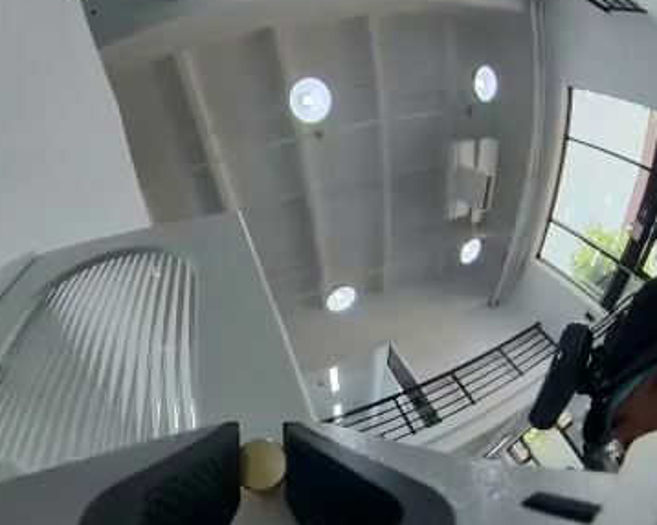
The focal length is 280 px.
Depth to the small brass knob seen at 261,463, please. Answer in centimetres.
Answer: 9 centimetres
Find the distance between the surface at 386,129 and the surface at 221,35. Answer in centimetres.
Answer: 296 centimetres
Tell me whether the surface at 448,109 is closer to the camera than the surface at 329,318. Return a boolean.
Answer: true
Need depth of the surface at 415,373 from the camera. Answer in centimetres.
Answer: 528 centimetres
